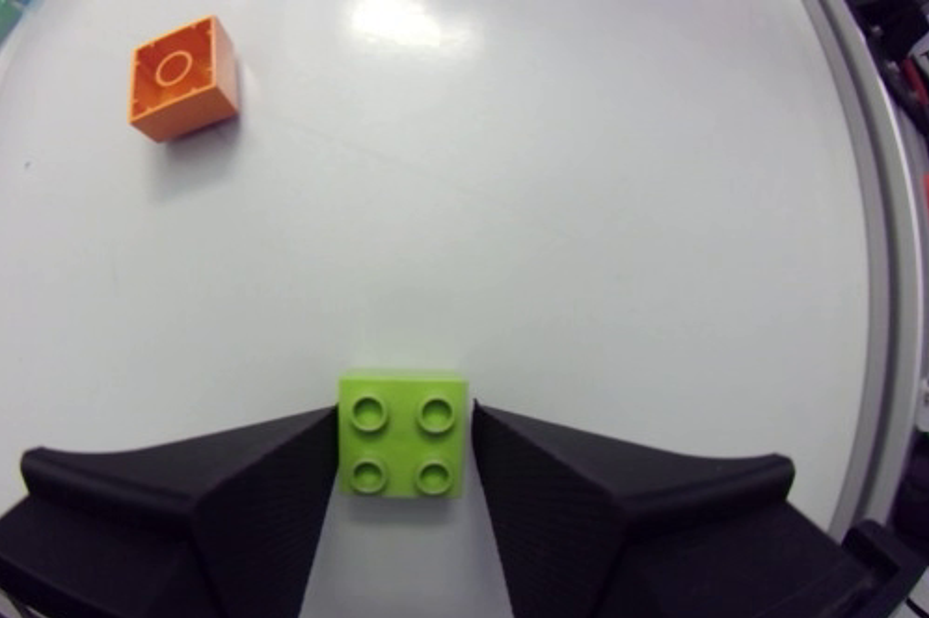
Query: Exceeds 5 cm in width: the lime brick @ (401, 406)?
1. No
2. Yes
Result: 1
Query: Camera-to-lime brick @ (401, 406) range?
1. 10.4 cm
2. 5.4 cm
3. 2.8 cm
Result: 1
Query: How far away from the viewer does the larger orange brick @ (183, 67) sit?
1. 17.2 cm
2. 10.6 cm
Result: 2
